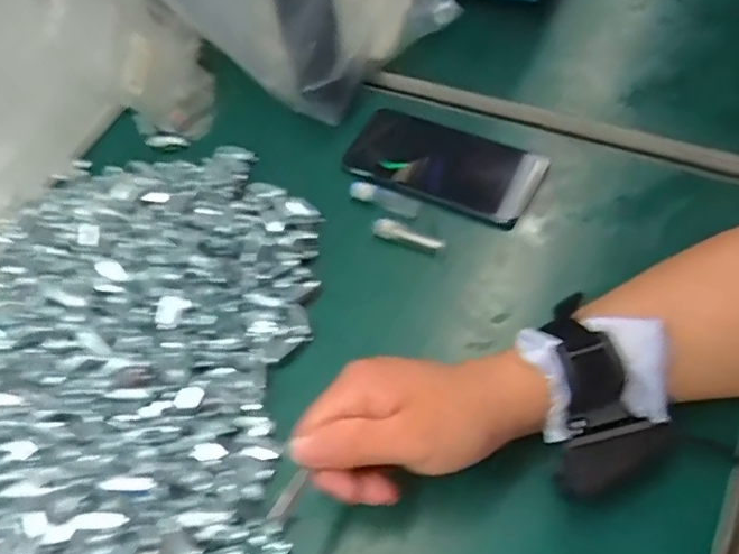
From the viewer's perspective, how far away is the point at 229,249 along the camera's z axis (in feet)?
1.541

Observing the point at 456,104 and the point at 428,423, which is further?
the point at 456,104

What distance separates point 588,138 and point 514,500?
1.015 feet

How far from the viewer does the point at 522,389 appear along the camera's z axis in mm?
323

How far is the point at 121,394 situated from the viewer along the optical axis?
0.396 metres

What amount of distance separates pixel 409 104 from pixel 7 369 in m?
0.370

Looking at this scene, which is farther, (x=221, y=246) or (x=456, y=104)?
(x=456, y=104)

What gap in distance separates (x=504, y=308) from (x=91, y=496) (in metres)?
0.288

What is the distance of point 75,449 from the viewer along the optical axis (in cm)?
38.1

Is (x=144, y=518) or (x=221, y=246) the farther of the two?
(x=221, y=246)

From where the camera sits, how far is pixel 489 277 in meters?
0.453

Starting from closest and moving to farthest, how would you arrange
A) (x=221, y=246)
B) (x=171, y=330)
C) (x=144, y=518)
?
(x=144, y=518) → (x=171, y=330) → (x=221, y=246)

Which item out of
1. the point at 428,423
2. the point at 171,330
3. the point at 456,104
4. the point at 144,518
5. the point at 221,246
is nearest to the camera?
the point at 428,423

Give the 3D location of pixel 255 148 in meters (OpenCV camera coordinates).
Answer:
(-0.099, -0.111, 0.552)

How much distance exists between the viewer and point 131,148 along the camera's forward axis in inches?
22.26

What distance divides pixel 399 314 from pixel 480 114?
0.204m

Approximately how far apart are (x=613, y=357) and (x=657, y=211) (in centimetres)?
17.7

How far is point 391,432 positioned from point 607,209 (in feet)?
0.838

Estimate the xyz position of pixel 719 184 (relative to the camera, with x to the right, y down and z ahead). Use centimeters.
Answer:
(26.6, -7.0, 47.7)

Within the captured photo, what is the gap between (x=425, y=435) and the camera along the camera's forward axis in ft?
1.051

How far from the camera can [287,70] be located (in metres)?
0.558

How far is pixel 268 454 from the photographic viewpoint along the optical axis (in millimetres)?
398

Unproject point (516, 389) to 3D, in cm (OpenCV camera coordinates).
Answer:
(7.6, 5.8, 32.3)
